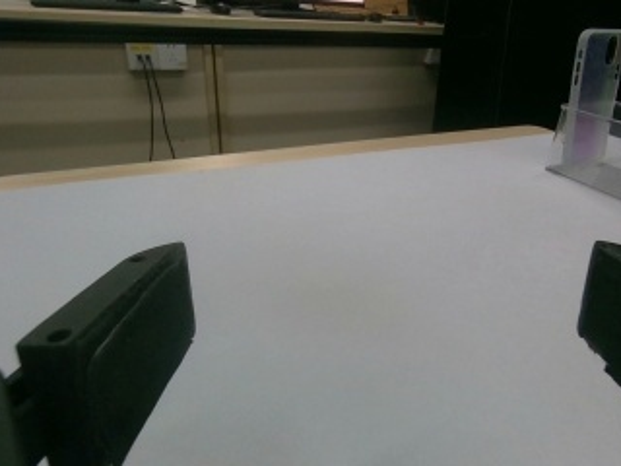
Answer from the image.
> How far back from the lens is the surface at (338,247)?
A) 68mm B) 309mm C) 145mm
B
> please estimate depth for the surface at (55,129)
A) 2673mm B) 635mm C) 1303mm
C
> Is the surface at (125,146) further back in the scene than the surface at (594,103)?
A) No B) Yes
B
> How far off is the surface at (196,144) from whoever took this picture?
A) 3279mm B) 1530mm C) 7030mm
B
> Tell which is farther away: the surface at (361,224) or the surface at (212,364).
A) the surface at (361,224) B) the surface at (212,364)
A
> Straight-line distance, the surface at (594,103) to the surface at (338,247)?
A) 198mm B) 352mm
B
